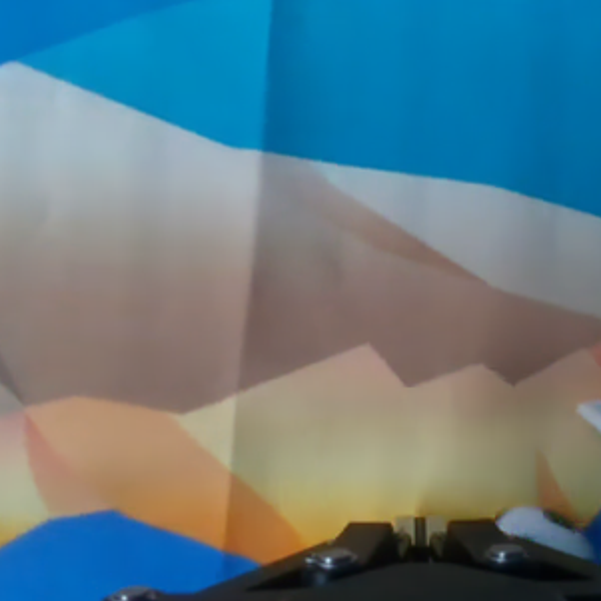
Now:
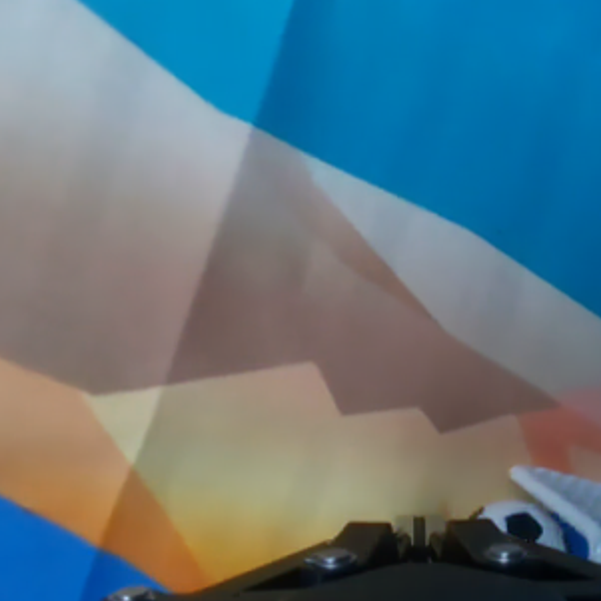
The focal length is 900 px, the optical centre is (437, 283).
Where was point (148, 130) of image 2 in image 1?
[177, 180]
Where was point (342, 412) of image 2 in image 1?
[406, 383]
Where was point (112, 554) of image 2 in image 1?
[235, 553]
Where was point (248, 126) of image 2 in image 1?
[258, 153]
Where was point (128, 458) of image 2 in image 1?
[225, 463]
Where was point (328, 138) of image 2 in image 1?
[330, 141]
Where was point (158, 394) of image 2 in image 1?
[235, 401]
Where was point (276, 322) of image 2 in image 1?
[326, 315]
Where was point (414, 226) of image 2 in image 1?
[431, 196]
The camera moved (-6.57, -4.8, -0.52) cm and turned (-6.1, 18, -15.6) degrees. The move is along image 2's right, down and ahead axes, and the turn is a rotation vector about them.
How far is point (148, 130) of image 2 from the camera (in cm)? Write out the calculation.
Same point in image 1: (177, 180)
Lens distortion: small
With the camera's turn undone = (177, 180) rotated by (6.1, -18, 15.6) degrees = (-118, -64)
Shift in x = -118 − 148 = -266 px
Pixels from centre = -118 − 437 = -555 px
Depth = (focal length × move right − pixels from centre × move ahead) / shift = (900 × (-6.57) − (-555) × (-0.52)) / (-266) = (-5913 − 288.6) / (-266) = -6201.6 / (-266) = 23.3 cm
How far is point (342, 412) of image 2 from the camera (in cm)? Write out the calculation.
Same point in image 1: (406, 383)
Lens distortion: small
With the camera's turn undone = (406, 383) rotated by (6.1, -18, 15.6) degrees = (100, 238)
Shift in x = 100 − 342 = -242 px
Pixels from centre = 100 − 437 = -337 px
Depth = (focal length × move right − pixels from centre × move ahead) / shift = (900 × (-6.57) − (-337) × (-0.52)) / (-242) = (-5913 − 175.24) / (-242) = -6088.24 / (-242) = 25.2 cm
